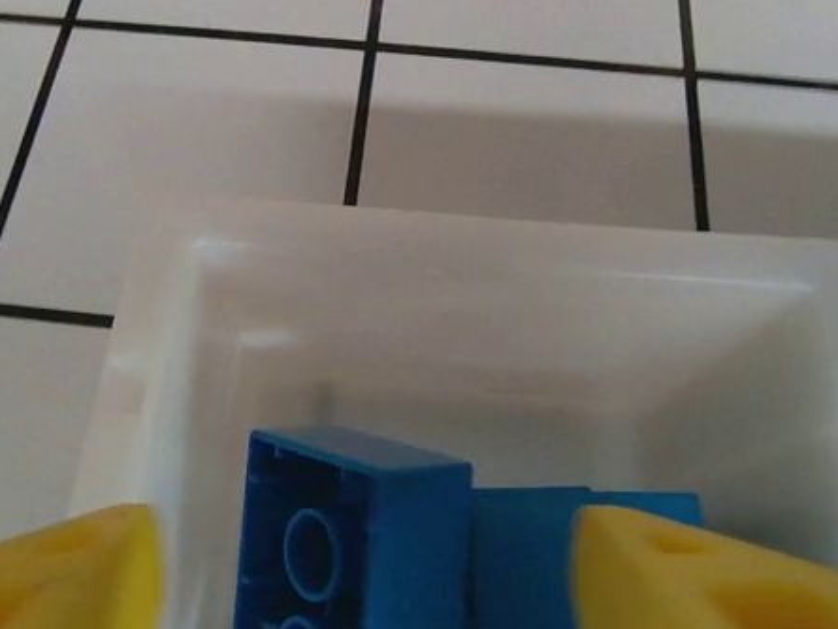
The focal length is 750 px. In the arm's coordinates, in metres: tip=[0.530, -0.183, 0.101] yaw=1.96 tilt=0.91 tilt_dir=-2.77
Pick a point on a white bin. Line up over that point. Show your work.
White bin: at (618, 360)
Spot straight below the gripper: (361, 555)
Error right in the picture ≈ 0.053 m
Error up in the picture ≈ 0.039 m
Picture right, in the arm's axes = (cos(yaw), sin(yaw)) = (cos(1.96), sin(1.96)) = (-0.379, 0.925)
Picture up, in the arm's axes = (-sin(yaw), cos(yaw)) = (-0.925, -0.379)
Move = error right × picture right + error up × picture up = 0.053 × (-0.379, 0.925) + 0.039 × (-0.925, -0.379) = (-0.056, 0.034) m
Goal = tip + move = (0.530, -0.183) + (-0.056, 0.034) = (0.474, -0.149) m
Length of the move = √((-0.056)² + 0.034²) = 0.066 m
Lined up before moving (within 0.02 m)? 0.066 ≥ 0.02, so no
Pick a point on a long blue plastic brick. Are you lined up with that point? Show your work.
Long blue plastic brick: at (354, 530)
Spot straight below the gripper: (361, 555)
Error right in the picture ≈ -0.001 m
Error up in the picture ≈ 0.004 m
Picture right, in the arm's axes = (cos(yaw), sin(yaw)) = (cos(1.96), sin(1.96)) = (-0.379, 0.925)
Picture up, in the arm's axes = (-sin(yaw), cos(yaw)) = (-0.925, -0.379)
Move = error right × picture right + error up × picture up = -0.001 × (-0.379, 0.925) + 0.004 × (-0.925, -0.379) = (-0.003, -0.002) m
Goal = tip + move = (0.530, -0.183) + (-0.003, -0.002) = (0.527, -0.185) m
Length of the move = √((-0.003)² + (-0.002)²) = 0.004 m
Lined up (within 0.02 m)? 0.004 < 0.02, so yes
